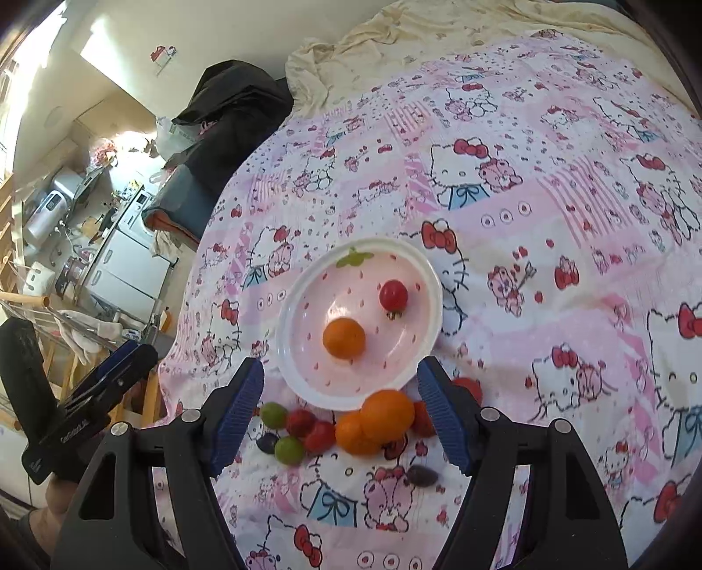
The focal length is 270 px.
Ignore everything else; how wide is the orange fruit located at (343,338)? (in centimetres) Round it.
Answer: The real-world width of the orange fruit located at (343,338) is close to 4 cm.
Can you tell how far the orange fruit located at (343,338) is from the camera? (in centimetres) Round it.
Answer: From where the picture was taken, the orange fruit located at (343,338) is about 26 cm away.
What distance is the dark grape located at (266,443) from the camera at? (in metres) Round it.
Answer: The camera is separated from the dark grape located at (266,443) by 0.25 m.
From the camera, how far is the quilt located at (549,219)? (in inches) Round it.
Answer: Looking through the camera, the quilt located at (549,219) is about 8 in away.
